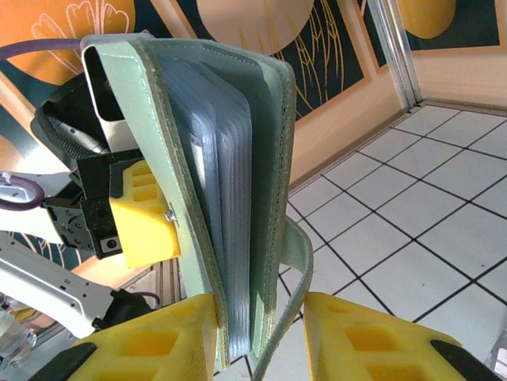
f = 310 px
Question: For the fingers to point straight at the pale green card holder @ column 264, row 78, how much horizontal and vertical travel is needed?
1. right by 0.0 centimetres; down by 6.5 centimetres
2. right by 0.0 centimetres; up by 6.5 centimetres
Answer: 2. right by 0.0 centimetres; up by 6.5 centimetres

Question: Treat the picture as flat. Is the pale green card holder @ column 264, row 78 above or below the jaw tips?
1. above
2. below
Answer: 1. above

